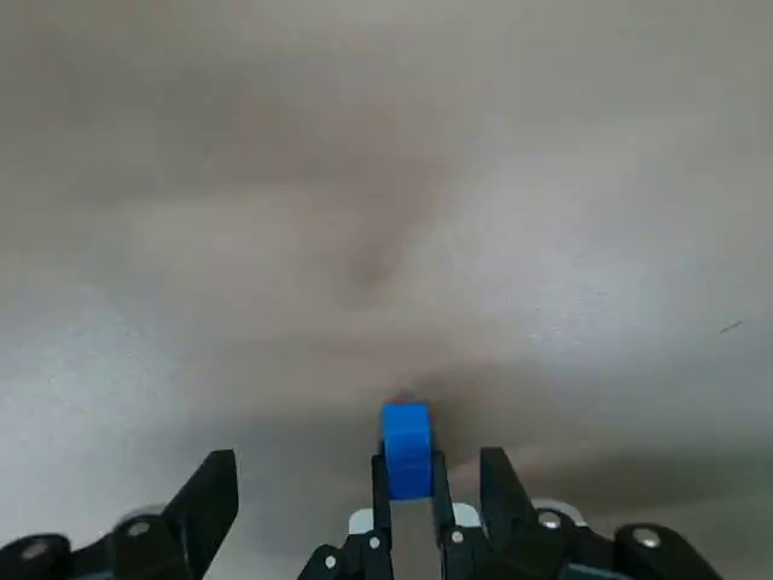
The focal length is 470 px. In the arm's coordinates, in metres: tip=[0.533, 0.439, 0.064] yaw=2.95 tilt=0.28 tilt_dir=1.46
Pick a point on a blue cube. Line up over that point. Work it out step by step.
Blue cube: pixel (408, 436)
Where the gripper would land: (366, 365)
Gap right in the image ≈ 0.018 m
Gap up in the image ≈ -0.016 m
Image right, in the arm's axes = (cos(yaw), sin(yaw)) = (cos(2.95), sin(2.95)) = (-0.982, 0.190)
Image up, in the arm's axes = (-sin(yaw), cos(yaw)) = (-0.190, -0.982)
Move = gap right × image right + gap up × image up = 0.018 × (-0.982, 0.190) + (-0.016) × (-0.190, -0.982) = (-0.015, 0.019) m
Target = tip + move = (0.533, 0.439) + (-0.015, 0.019) = (0.518, 0.458) m
Distance to move = √((-0.015)² + 0.019²) = 0.024 m
Lined up already (within 0.02 m)? 0.024 ≥ 0.02, so no
